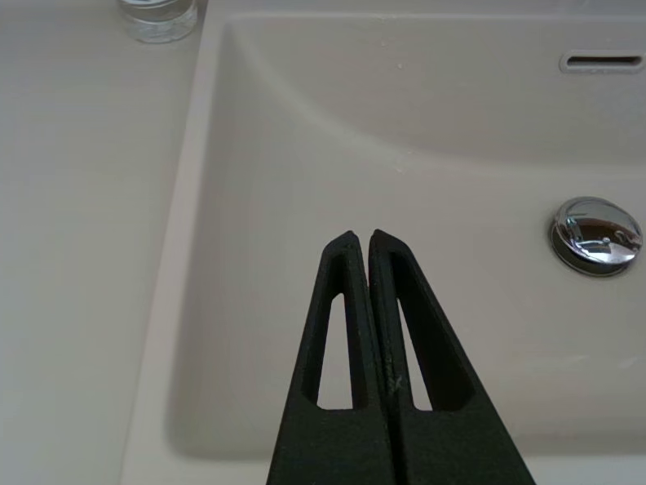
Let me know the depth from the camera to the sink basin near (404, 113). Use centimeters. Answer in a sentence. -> The sink basin near (404, 113) lies at roughly 45.2 cm from the camera.
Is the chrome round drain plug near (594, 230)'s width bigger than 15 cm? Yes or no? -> no
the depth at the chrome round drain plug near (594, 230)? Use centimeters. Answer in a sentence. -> The distance from the camera to the chrome round drain plug near (594, 230) is 43.5 cm.
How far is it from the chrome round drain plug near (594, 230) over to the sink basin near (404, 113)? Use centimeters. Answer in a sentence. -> The distance from the chrome round drain plug near (594, 230) to the sink basin near (404, 113) is 18.4 cm.
